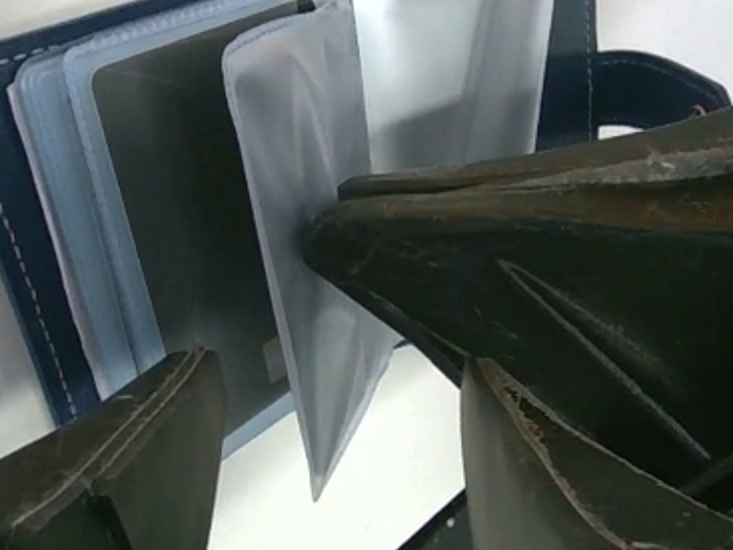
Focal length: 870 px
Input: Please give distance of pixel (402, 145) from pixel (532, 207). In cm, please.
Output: ~6.5 centimeters
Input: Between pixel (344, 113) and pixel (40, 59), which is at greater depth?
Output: pixel (344, 113)
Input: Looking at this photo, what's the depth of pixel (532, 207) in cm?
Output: ~14.4 centimeters
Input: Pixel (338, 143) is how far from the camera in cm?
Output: ~17.9 centimeters
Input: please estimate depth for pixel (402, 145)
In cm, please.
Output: ~20.3 centimeters
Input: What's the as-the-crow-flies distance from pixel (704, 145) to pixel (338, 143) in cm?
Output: ~7.1 centimeters
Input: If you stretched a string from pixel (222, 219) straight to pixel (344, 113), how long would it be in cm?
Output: ~3.5 centimeters
